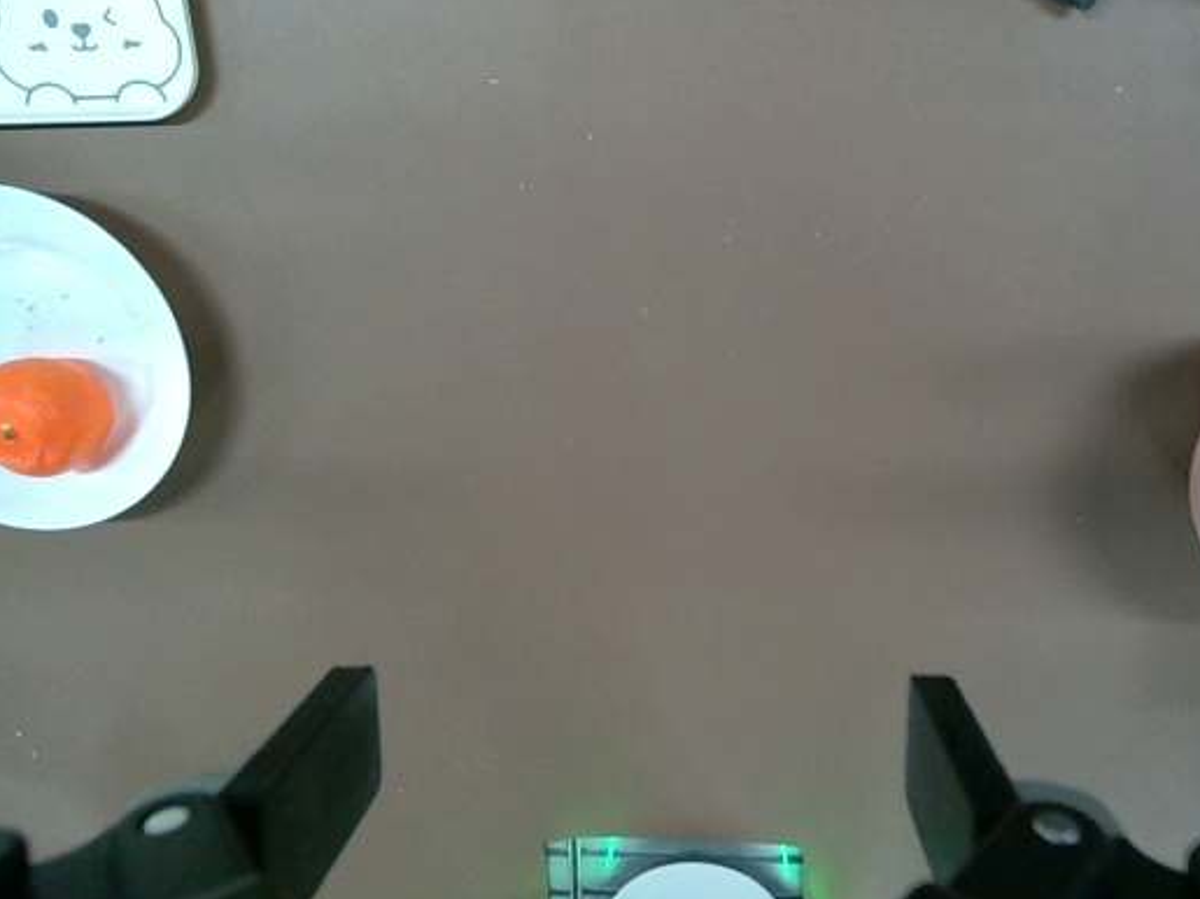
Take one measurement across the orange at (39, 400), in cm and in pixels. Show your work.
True size ≈ 7.3 cm
Opposite edges: (39, 359), (39, 476)
Apparent size = 476 - 359 = 117 px
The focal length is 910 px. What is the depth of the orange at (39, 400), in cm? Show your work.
Distance from the camera = focal length · true size / apparent size = 910 · 7.3 / 117 = 56.8 cm
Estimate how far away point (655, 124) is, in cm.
54.8
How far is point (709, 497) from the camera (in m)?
0.611
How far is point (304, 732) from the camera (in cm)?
12.5
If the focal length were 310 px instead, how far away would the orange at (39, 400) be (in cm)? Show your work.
Distance from the camera = focal length · true size / apparent size = 310 · 7.3 / 117 = 19.3 cm
